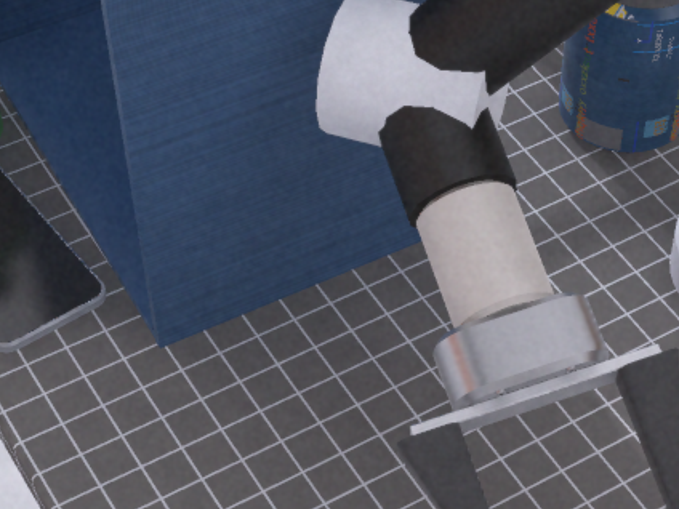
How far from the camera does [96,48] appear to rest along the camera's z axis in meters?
1.178

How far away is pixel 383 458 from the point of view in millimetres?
960

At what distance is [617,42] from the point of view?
3.421 feet

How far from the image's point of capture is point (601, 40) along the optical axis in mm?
1049

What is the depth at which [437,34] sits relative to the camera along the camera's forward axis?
82.9cm

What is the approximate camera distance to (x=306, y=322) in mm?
1026
